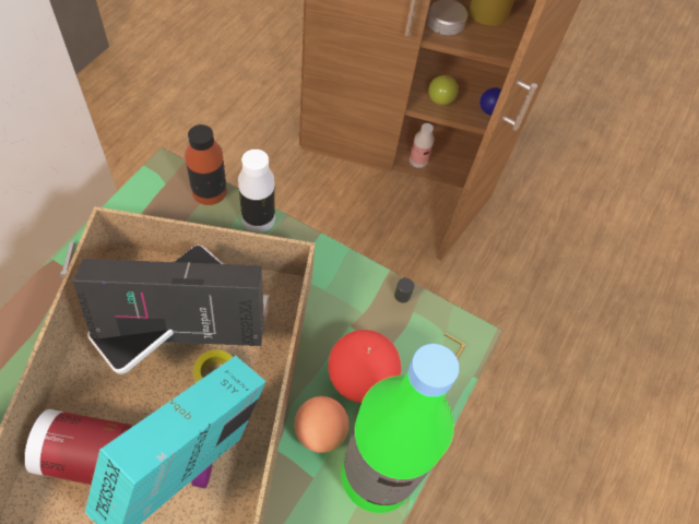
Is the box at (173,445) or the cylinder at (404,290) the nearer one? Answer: That would be the box.
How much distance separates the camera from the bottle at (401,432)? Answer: It's roughly 18.9 inches from the lens.
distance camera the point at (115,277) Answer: Its depth is about 24.2 inches.
